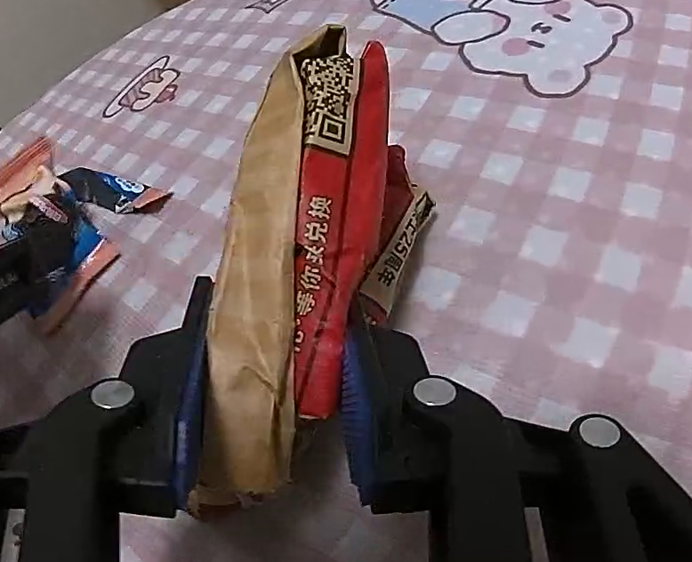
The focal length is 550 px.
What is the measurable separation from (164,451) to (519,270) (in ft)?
0.367

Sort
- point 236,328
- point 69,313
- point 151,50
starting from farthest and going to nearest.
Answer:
1. point 151,50
2. point 69,313
3. point 236,328

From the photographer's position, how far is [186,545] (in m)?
0.136

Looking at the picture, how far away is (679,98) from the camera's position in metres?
0.161

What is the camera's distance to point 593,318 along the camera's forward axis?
0.451ft

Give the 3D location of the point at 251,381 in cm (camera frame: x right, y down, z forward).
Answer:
(-1.7, 1.9, 10.0)

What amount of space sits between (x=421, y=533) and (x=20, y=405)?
152mm

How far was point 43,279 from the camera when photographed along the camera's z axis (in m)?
0.140

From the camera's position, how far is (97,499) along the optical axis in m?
0.061

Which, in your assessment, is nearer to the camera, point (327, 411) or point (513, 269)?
point (327, 411)

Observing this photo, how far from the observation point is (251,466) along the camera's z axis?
97mm

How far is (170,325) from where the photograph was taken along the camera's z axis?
18.3 centimetres

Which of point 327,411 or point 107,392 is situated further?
point 327,411

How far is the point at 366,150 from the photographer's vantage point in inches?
4.55

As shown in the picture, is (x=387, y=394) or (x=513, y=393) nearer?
(x=387, y=394)

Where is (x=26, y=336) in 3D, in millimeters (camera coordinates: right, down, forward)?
(-130, 29, 201)

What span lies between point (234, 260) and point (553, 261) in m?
0.093

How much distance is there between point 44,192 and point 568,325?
0.200m

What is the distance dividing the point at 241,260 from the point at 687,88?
6.56 inches

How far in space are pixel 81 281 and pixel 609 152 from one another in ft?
0.669

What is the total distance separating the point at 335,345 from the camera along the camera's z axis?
4.22 inches

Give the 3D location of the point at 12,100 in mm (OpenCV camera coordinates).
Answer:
(-538, -271, 733)

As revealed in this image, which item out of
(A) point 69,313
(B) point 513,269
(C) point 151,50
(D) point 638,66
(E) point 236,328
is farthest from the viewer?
(C) point 151,50
